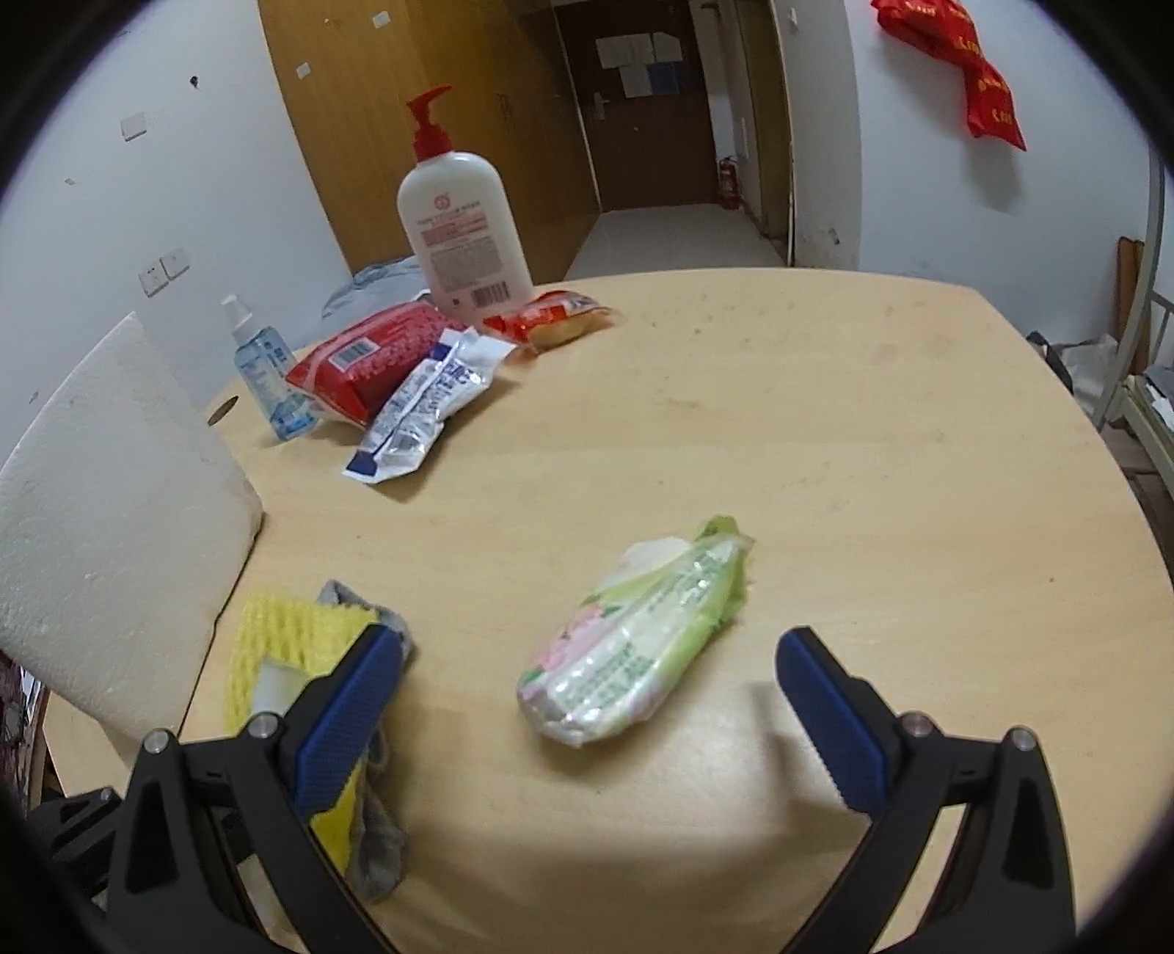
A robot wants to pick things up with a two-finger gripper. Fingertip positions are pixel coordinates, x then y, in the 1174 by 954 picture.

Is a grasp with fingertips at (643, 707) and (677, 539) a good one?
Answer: No

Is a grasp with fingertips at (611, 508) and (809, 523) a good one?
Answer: No

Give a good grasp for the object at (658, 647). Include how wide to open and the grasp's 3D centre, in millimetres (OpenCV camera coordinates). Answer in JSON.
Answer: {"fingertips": [[564, 614], [734, 687]], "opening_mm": 60, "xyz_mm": [17, 46, 132]}

